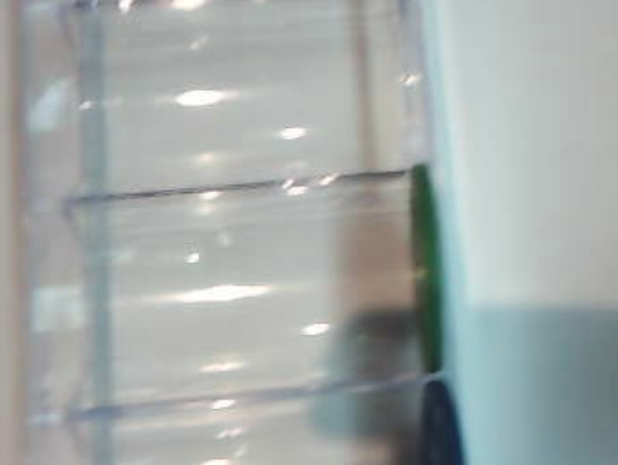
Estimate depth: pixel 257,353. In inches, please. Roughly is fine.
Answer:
7
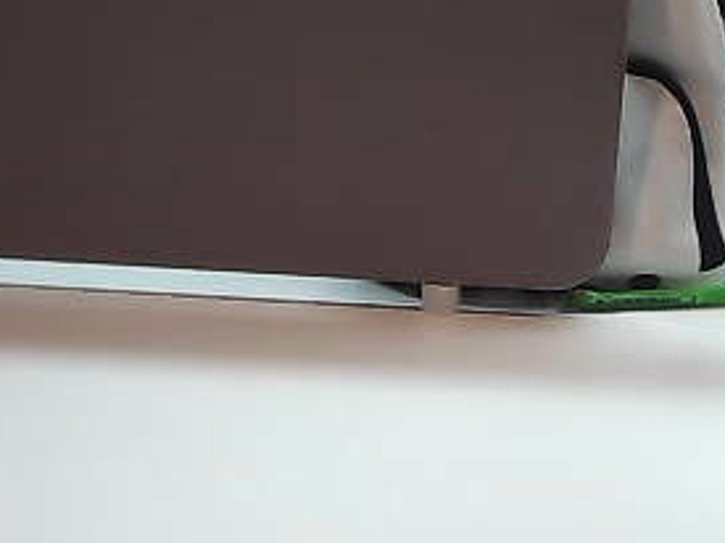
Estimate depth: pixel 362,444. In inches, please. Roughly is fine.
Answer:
22
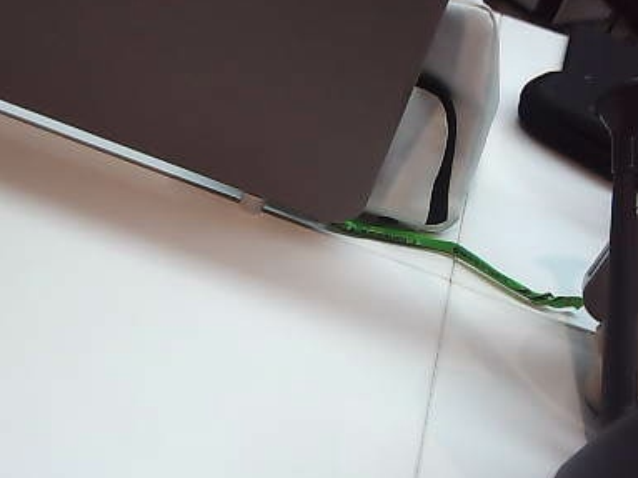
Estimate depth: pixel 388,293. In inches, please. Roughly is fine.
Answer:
27
